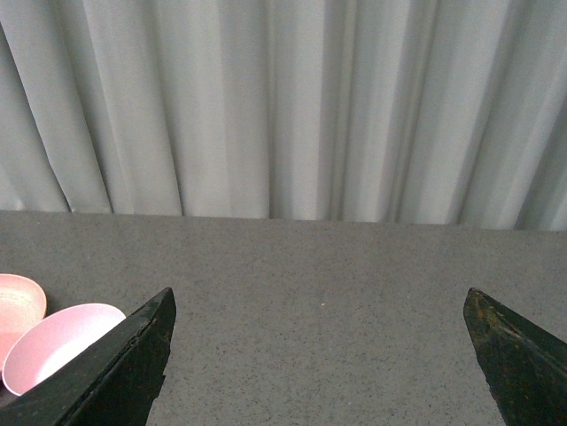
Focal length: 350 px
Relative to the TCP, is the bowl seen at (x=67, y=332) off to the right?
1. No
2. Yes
1.
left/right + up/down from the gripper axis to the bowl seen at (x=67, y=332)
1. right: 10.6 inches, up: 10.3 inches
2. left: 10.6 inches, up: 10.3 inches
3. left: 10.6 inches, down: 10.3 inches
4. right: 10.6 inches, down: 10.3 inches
3.
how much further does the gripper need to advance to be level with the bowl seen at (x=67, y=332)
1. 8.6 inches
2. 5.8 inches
1.
